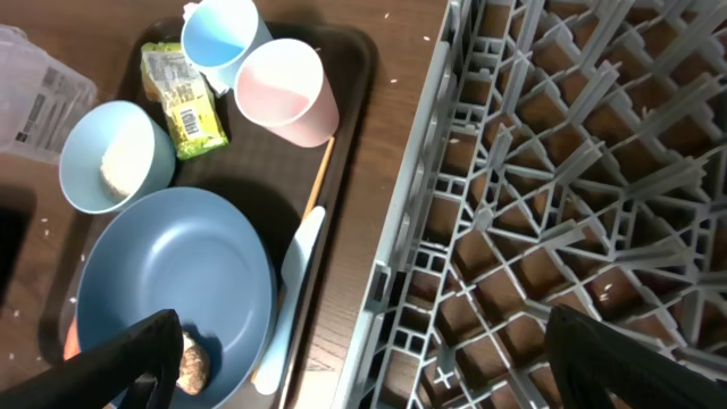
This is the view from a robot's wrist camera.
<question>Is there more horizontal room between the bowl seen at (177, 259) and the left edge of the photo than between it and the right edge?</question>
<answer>No.</answer>
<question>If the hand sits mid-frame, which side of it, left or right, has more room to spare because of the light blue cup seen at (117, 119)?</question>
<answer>Right.</answer>
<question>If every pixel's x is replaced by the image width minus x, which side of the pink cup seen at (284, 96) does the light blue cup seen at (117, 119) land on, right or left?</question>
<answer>Right.</answer>
